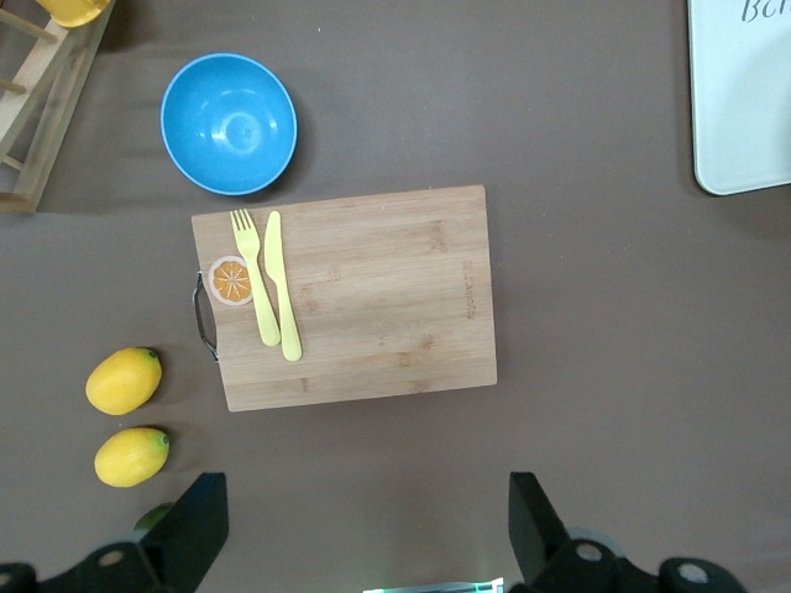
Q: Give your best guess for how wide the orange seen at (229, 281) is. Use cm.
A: Looks like 4.7 cm.
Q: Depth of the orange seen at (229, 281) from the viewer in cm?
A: The depth is 54.1 cm.
